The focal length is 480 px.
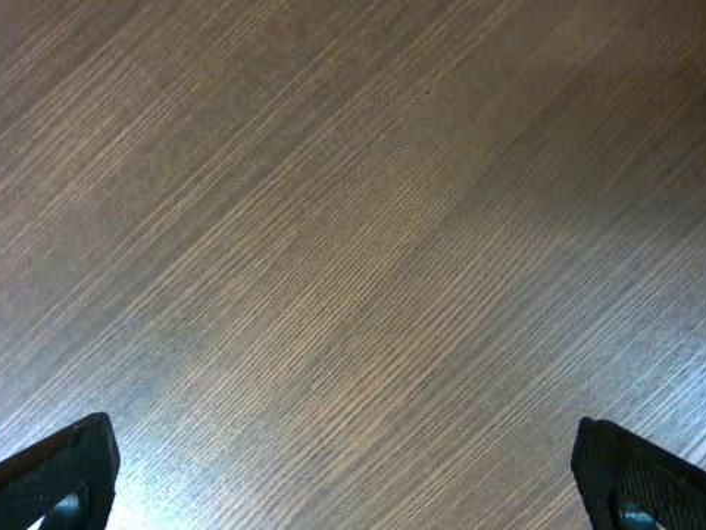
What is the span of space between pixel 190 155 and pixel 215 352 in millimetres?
108

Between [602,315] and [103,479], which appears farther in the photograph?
[602,315]

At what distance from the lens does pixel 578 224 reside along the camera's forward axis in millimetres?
248

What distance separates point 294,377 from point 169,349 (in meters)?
0.069

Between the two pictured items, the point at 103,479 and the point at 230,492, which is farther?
the point at 230,492

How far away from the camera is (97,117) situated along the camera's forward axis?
26.5 centimetres

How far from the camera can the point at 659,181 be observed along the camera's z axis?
0.247 meters

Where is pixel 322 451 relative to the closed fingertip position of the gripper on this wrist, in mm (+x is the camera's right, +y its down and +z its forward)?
(-16, 63, 154)

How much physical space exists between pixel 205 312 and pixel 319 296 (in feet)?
0.204

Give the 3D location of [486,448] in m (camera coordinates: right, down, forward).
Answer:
(0.069, 0.094, 0.244)

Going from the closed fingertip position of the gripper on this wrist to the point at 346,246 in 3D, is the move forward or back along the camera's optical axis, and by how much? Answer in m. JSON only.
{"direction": "forward", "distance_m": 0.159}

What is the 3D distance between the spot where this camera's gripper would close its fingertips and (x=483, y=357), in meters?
0.167

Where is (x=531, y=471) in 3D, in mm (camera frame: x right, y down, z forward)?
(92, 106, 243)

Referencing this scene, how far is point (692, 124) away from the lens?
9.74 inches

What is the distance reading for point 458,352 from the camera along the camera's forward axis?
0.248 meters

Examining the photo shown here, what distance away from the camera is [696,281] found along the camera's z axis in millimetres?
243

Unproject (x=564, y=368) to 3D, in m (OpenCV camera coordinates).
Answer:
(0.109, 0.054, 0.244)

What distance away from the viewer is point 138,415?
255mm

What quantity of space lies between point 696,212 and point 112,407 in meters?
0.325

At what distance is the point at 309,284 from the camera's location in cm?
25.4

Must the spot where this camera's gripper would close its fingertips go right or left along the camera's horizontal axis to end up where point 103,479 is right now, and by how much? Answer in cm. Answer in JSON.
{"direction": "left", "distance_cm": 4.7}

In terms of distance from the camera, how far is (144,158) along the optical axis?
0.262 meters

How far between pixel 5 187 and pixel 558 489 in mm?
339

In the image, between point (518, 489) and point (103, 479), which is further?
point (518, 489)

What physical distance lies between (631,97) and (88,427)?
0.922 ft
